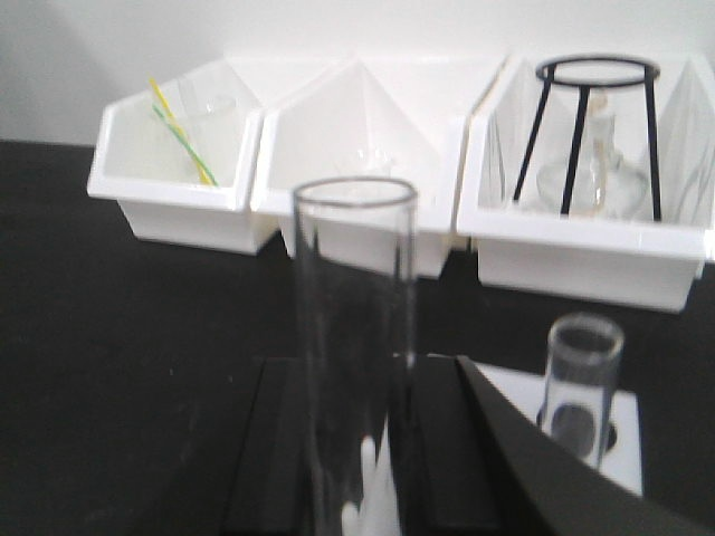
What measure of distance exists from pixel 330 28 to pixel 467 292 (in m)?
0.325

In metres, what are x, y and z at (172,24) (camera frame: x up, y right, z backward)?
(0.254, -0.208, -0.630)

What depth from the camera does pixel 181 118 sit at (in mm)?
513

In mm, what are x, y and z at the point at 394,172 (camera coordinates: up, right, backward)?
(82, 40, -588)

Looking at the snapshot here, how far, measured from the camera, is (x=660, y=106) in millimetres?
484

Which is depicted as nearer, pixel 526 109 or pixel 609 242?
pixel 609 242

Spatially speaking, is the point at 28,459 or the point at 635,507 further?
the point at 28,459

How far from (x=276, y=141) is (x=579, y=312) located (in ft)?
0.817

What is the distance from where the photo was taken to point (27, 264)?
1.610 feet

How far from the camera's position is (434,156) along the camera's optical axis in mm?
580

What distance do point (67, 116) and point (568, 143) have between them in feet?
2.136

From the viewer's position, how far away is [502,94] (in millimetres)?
421

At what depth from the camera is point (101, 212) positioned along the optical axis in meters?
0.569

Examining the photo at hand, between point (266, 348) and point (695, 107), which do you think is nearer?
point (266, 348)

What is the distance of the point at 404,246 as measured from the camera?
3.57 inches

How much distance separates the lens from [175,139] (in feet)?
1.714

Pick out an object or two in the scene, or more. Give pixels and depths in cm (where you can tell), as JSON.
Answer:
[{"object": "clear glass test tube", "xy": [353, 325]}, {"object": "white rack", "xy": [626, 437], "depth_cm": 27.9}]

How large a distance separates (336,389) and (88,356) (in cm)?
33.3
